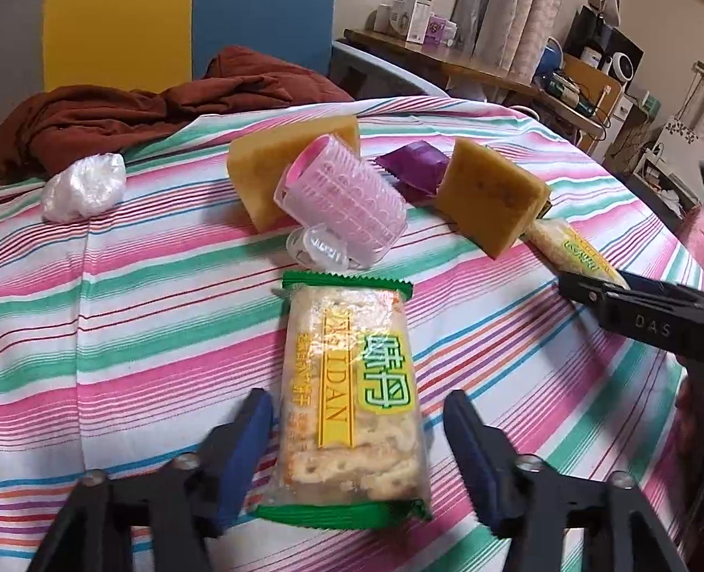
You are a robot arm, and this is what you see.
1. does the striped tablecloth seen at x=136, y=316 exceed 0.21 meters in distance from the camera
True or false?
False.
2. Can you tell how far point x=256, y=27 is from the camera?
0.62 meters.
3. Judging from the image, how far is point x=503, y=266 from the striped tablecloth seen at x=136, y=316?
0.22 meters.
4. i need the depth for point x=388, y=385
0.11 meters.
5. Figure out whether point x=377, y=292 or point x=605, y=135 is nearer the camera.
Point x=377, y=292.
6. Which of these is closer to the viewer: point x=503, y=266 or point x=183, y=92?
Point x=503, y=266.
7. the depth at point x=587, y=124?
1.17 meters.
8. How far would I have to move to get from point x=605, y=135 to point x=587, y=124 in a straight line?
0.16 meters.
